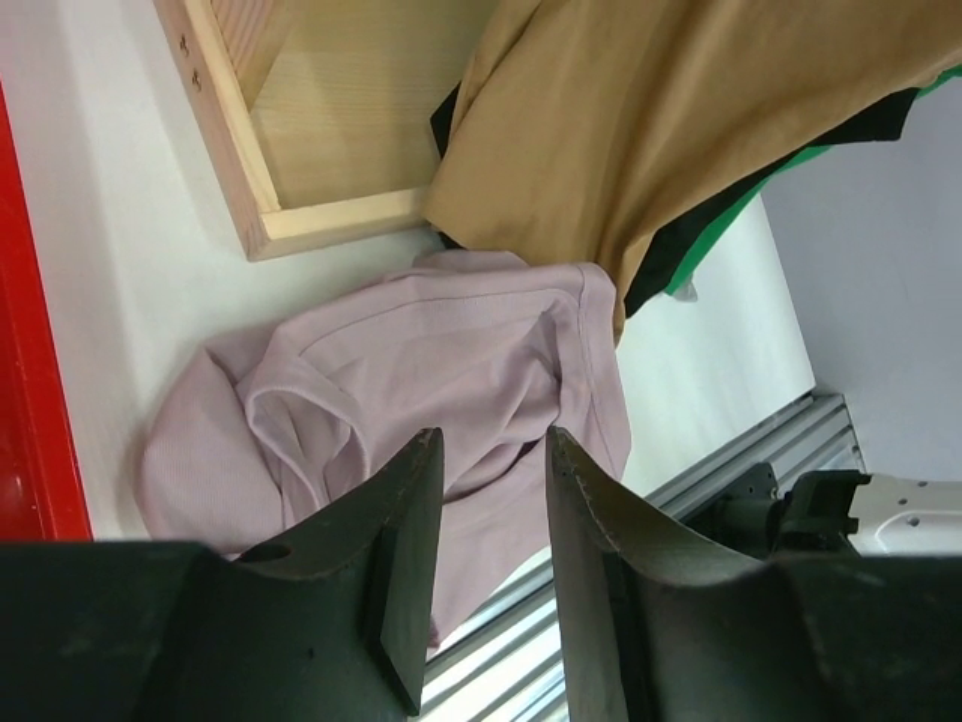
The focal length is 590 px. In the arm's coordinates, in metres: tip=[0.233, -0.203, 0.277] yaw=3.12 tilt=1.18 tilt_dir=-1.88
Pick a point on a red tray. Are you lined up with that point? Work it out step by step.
Red tray: pixel (41, 492)
Spot straight below the gripper: (269, 467)
Error right in the image ≈ -0.106 m
Error up in the image ≈ -0.015 m
Image right, in the arm's axes = (cos(yaw), sin(yaw)) = (cos(3.12), sin(3.12)) = (-1.000, 0.022)
Image up, in the arm's axes = (-sin(yaw), cos(yaw)) = (-0.022, -1.000)
Move = error right · image right + error up · image up = -0.106 · (-1.000, 0.022) + (-0.015) · (-0.022, -1.000) = (0.106, 0.013) m
New position = tip + move = (0.233, -0.203) + (0.106, 0.013) = (0.339, -0.190) m
Distance to move = √(0.106² + 0.013²) = 0.107 m
Lined up (within 0.02 m)? 0.107 ≥ 0.02, so no
